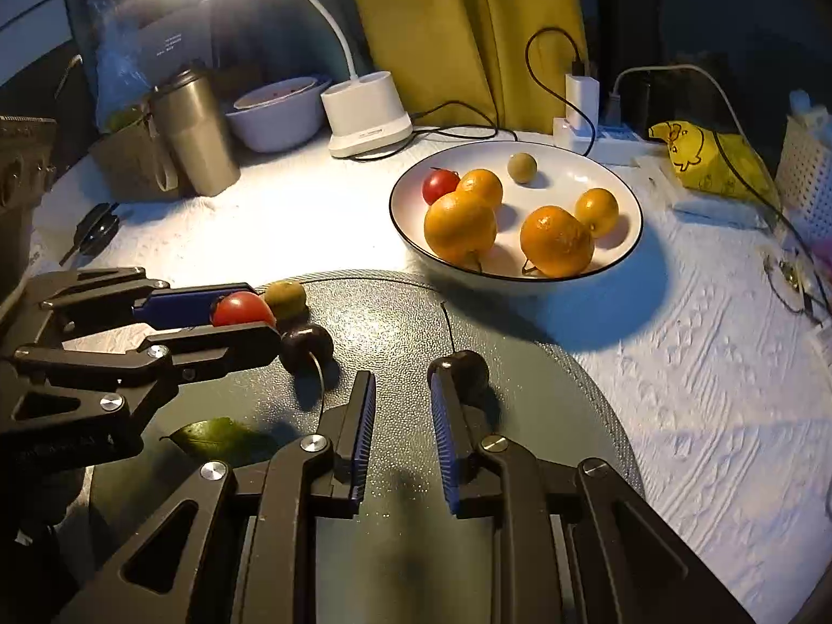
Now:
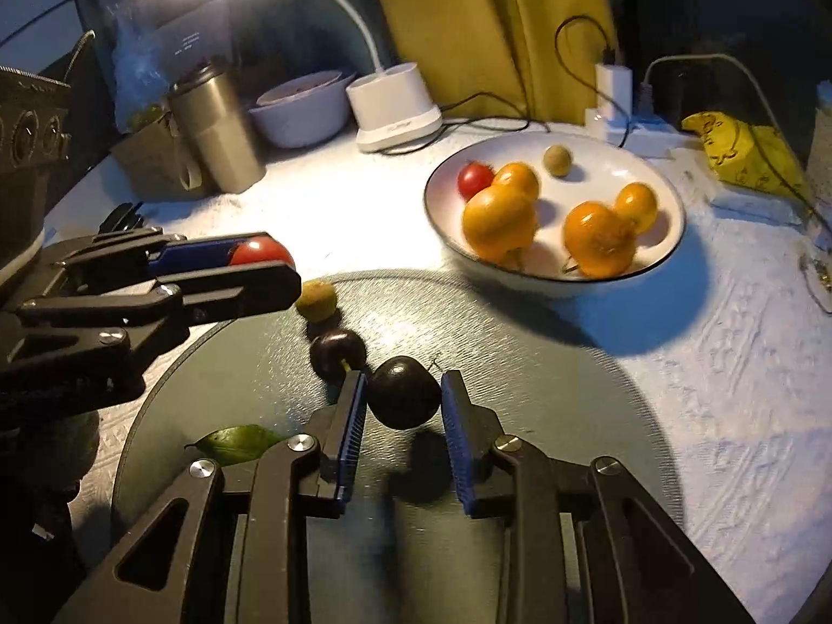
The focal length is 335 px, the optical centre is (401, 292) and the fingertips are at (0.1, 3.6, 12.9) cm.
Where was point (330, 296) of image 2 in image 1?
[299, 295]
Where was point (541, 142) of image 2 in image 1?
[507, 150]
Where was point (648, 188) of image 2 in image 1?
[609, 193]
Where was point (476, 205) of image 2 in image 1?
[437, 210]
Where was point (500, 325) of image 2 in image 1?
[459, 322]
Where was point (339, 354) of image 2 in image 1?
[306, 347]
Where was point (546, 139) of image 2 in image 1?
[512, 147]
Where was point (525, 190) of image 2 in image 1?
[486, 196]
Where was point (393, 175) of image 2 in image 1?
[362, 180]
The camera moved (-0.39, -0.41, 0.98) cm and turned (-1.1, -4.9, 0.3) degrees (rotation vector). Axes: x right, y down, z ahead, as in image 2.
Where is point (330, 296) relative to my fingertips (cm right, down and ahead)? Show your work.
In image 1: (299, 295)
Lens distortion: small
Without the rotation = (299, 295) rotated by (1.1, 4.9, -0.3) degrees = (330, 289)
Shift in y = 289 - 296 = -7 px, too small to triangulate
Depth by eye ≈ 18.5 cm
Right of the camera = (x - centre x) × depth / focal length = (330 - 401) × 18.5 / 335 = -3.9 cm
Down from the camera = (y - centre y) × depth / focal length = (296 - 292) × 18.5 / 335 = 0.2 cm
Offset = (right, down, depth) - fingertips = (-3.9, 0.2, 18.5) - (0.1, 3.6, 12.9) = (-4.0, -3.4, 5.6) cm
Between the fingers? no
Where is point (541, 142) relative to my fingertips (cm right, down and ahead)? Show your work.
In image 1: (507, 150)
Lens distortion: too large to triangulate
Depth by eye ≈ 24.6 cm
Right of the camera ≈ 11.9 cm
Down from the camera ≈ -12.7 cm
Offset = (right, down, depth) - fingertips = (11.9, -12.7, 24.6) - (0.1, 3.6, 12.9) = (11.8, -16.3, 11.7) cm
Between the fingers? no
